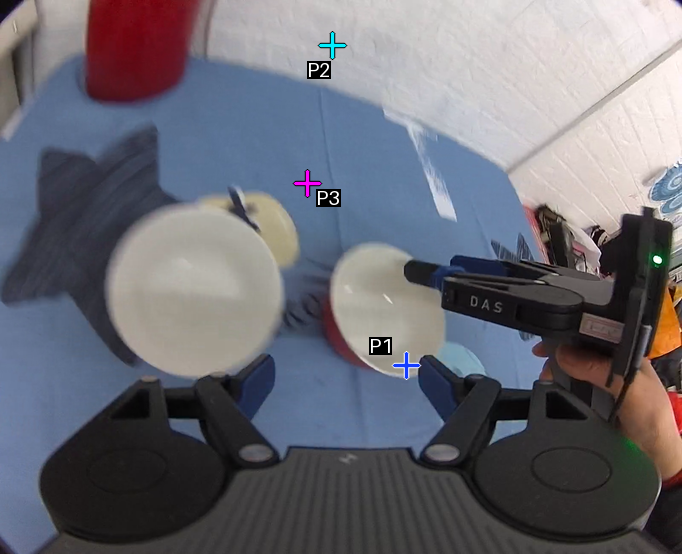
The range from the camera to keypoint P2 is three hundred forty-nine millimetres.
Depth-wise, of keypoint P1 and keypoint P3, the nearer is keypoint P1.
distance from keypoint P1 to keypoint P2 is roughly four hundred thirteen millimetres
